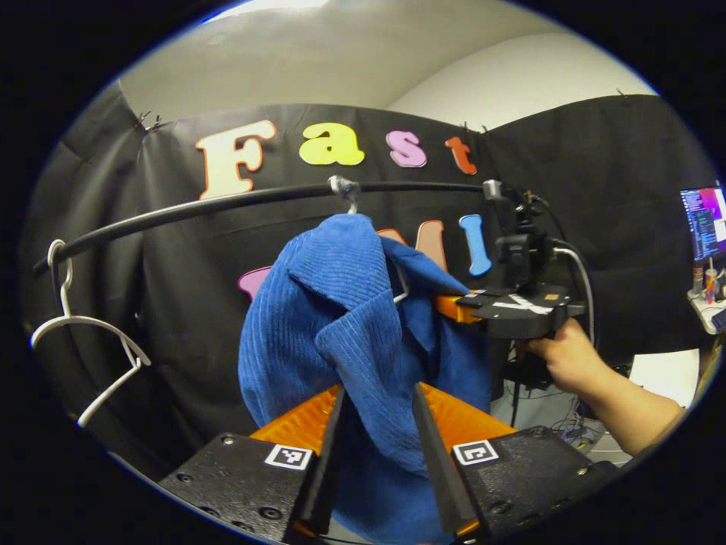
[INFO] lens-to-black rail at pixel (210, 206) distance: 19.2 cm.
[INFO] camera-to-spot at (215, 419) distance: 44.5 cm.
[INFO] range to the spot at (261, 182): 60.7 cm.
